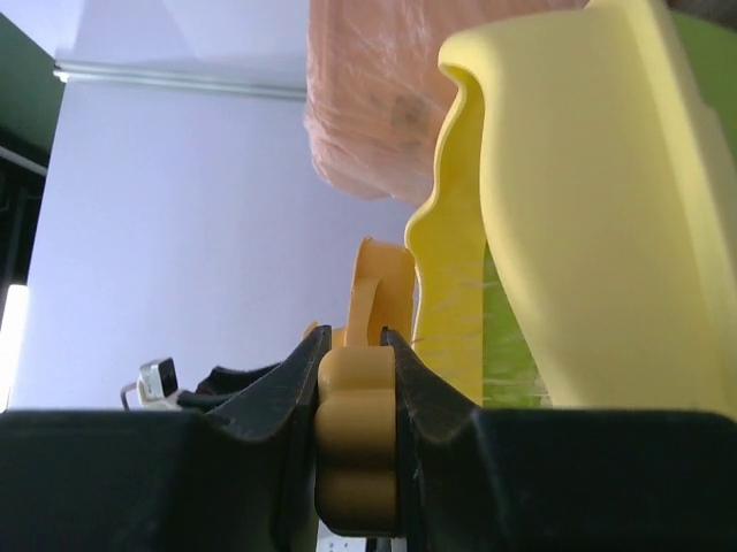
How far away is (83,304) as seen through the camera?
95.1cm

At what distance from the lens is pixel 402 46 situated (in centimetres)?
30.8

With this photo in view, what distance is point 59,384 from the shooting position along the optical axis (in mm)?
935

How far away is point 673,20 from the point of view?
0.181 meters

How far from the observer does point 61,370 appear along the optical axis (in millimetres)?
937

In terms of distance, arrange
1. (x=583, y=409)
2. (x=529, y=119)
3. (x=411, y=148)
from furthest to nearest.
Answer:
1. (x=411, y=148)
2. (x=529, y=119)
3. (x=583, y=409)

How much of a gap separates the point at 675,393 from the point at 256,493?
12.4 centimetres

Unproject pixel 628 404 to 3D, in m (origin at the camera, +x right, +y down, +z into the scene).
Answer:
(0.076, 0.035, 0.128)

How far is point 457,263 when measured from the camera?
0.422 meters

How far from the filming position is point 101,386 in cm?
93.6

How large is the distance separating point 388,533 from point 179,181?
1.011m

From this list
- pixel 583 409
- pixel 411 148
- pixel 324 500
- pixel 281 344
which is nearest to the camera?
pixel 583 409

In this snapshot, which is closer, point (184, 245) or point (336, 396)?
point (336, 396)

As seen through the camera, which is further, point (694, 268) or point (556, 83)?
point (556, 83)

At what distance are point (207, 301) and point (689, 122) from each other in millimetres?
913

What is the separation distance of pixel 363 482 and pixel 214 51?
0.984 m

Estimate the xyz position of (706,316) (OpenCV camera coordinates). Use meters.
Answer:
(0.102, 0.011, 0.133)

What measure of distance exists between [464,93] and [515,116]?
0.354 ft

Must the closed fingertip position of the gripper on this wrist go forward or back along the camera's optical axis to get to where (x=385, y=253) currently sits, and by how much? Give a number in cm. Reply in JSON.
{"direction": "forward", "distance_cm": 7.6}

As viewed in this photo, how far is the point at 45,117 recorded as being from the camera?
185.1 cm

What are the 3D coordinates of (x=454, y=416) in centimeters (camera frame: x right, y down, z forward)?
(1.5, 2.3, 7.5)

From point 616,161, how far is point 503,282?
6.1 centimetres

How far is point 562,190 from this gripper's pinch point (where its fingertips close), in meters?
0.091

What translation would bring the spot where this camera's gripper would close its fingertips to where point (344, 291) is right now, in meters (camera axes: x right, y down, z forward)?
(-0.034, 0.004, 0.797)

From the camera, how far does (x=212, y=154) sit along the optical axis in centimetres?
98.5

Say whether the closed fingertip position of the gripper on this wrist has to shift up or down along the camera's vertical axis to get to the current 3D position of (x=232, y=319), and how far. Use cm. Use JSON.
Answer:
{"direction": "down", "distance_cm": 6.1}

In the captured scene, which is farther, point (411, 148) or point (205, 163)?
point (205, 163)
